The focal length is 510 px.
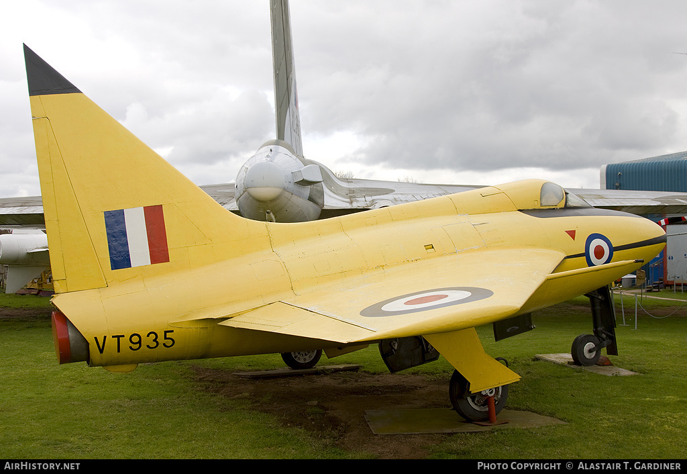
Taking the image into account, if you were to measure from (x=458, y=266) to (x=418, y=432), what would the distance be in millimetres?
2087

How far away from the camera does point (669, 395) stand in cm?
747

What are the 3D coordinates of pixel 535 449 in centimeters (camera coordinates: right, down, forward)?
(207, 228, 545)

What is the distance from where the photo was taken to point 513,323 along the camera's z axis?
7.70 meters

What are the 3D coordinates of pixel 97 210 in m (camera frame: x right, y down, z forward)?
(-2.87, -0.31, 5.91)

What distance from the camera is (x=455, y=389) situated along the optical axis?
634cm

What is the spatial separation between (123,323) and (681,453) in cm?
608

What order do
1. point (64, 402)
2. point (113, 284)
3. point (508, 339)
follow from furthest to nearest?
1. point (508, 339)
2. point (64, 402)
3. point (113, 284)

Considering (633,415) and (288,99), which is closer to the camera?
(633,415)

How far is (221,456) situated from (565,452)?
3.64 metres

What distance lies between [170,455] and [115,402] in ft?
8.43

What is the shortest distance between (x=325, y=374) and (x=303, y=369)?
48 cm

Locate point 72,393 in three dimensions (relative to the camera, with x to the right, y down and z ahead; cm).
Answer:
(-426, 245, 796)

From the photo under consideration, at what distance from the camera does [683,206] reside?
19.1 metres

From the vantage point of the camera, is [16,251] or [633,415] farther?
[16,251]

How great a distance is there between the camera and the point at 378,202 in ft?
62.0

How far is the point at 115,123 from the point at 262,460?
427 centimetres

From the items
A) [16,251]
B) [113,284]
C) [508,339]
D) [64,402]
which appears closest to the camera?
[113,284]

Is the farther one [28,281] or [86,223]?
[28,281]

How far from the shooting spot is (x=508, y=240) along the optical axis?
24.2 ft

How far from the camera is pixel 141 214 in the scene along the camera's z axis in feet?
20.0

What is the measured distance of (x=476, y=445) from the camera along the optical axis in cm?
559

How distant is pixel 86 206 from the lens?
5.87m
